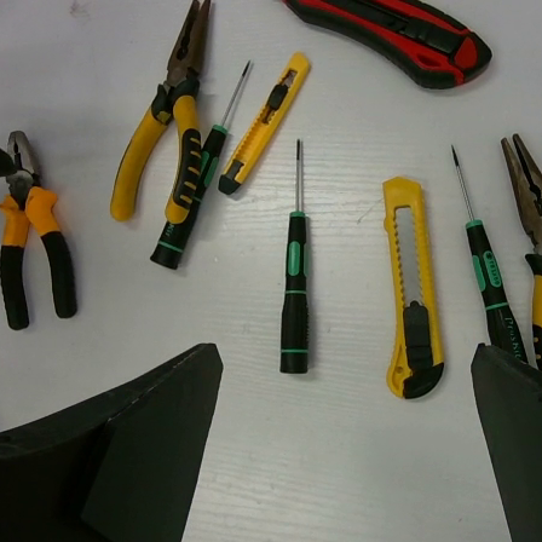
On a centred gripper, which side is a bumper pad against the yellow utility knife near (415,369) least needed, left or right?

Left.

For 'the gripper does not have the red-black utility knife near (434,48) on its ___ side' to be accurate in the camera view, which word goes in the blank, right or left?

Left.

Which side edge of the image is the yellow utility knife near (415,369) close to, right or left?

Right.

